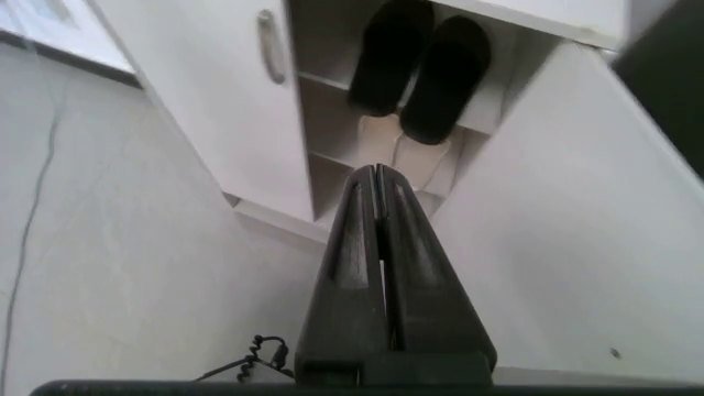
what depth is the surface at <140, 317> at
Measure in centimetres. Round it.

108 centimetres

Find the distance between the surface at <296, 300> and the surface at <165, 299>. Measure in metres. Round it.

0.40 metres

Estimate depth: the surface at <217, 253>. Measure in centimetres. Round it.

111 centimetres

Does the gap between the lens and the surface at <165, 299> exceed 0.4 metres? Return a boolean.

True

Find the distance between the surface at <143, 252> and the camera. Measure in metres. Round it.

1.13 metres

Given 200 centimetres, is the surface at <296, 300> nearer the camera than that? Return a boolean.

True

